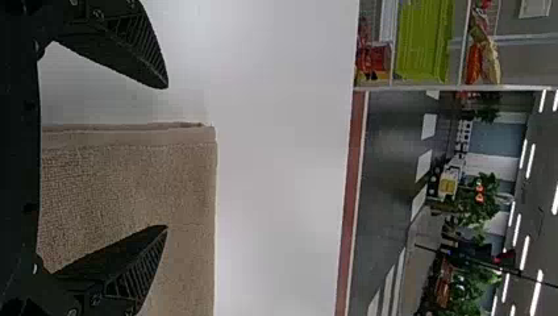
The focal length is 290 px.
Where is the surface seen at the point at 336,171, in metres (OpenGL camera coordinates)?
(0.108, -0.028, -0.539)

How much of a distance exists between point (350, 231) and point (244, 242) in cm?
313.9

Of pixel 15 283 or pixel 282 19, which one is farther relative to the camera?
pixel 282 19

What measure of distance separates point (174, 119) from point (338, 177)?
382mm

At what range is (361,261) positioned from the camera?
3734mm

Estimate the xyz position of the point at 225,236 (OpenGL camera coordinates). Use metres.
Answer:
(-0.059, -0.087, -0.312)

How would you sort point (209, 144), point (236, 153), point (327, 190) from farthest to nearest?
point (327, 190)
point (236, 153)
point (209, 144)

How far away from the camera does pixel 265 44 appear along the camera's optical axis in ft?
1.060

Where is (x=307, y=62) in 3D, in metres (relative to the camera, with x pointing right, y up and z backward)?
(0.040, 0.133, -0.402)

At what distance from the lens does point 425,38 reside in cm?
121.5

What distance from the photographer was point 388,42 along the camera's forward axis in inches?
56.28

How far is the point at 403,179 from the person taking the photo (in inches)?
201.32

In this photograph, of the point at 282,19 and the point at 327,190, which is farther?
the point at 327,190

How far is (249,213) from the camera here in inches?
13.44

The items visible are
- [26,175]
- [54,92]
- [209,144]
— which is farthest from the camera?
[209,144]

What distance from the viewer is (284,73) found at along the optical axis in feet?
1.182

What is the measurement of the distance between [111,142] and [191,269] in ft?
0.459

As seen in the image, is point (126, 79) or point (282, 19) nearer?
point (126, 79)

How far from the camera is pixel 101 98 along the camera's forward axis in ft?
0.632

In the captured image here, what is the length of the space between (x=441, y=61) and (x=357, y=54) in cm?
39.7

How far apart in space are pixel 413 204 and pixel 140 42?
6940 millimetres

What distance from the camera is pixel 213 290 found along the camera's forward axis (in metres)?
0.286

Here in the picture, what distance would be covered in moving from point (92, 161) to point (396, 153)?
4697 millimetres
